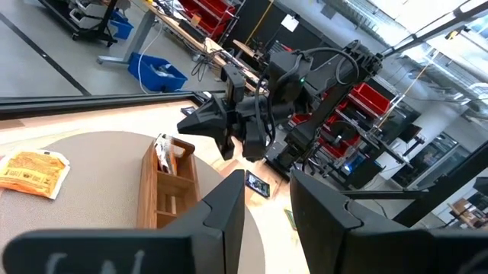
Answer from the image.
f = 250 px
**Question:** My fingers vs the orange packet at pixel [34, 170]: how far apart, left to right?
A. 26.7 cm right
B. 26.7 cm left
**Answer:** B.

**Question:** What's the z-distance of the orange packet at pixel [34, 170] from the camera?
A. 53.8 cm
B. 29.6 cm
**Answer:** B.

